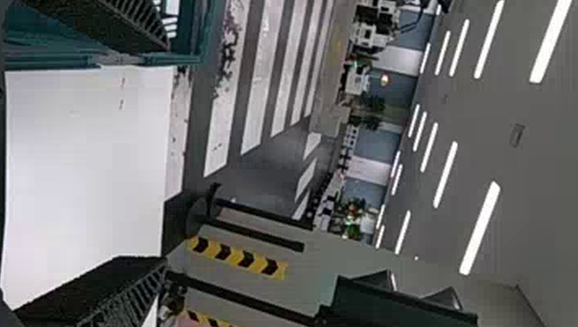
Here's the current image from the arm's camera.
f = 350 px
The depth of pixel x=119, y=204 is 0.6 m.
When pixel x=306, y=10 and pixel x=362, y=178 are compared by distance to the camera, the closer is pixel x=306, y=10.
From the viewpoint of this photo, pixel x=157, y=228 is 0.8 m away.
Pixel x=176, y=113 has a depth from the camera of 2.2 m.
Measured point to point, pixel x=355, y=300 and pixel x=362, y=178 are 13.1 m apart.
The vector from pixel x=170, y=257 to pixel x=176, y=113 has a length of 1.1 m.
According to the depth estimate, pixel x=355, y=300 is 1.8 m from the camera.
